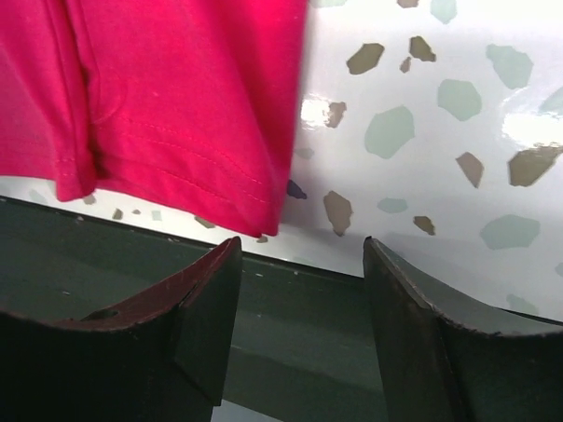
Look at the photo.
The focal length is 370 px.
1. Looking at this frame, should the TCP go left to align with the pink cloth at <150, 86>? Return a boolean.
True
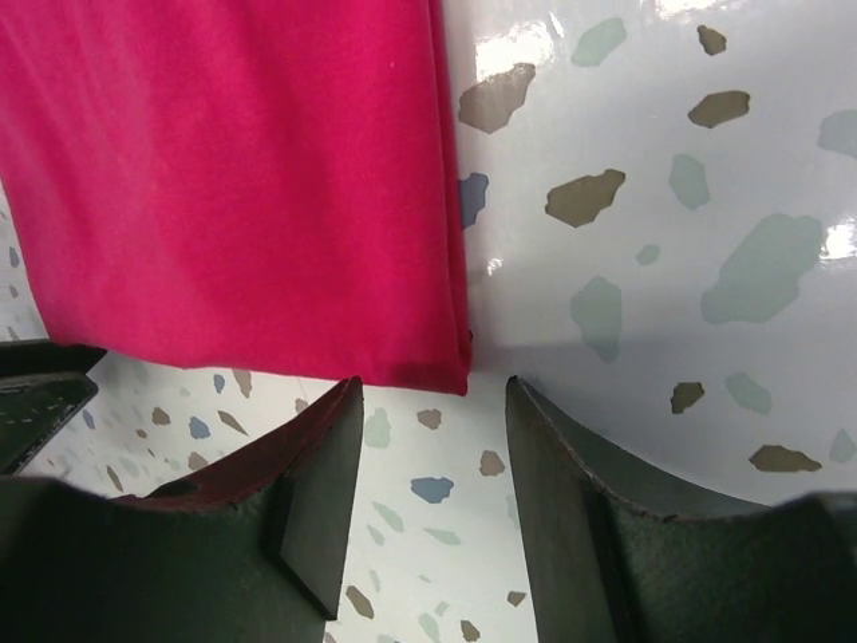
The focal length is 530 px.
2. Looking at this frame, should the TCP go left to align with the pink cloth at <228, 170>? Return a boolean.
True
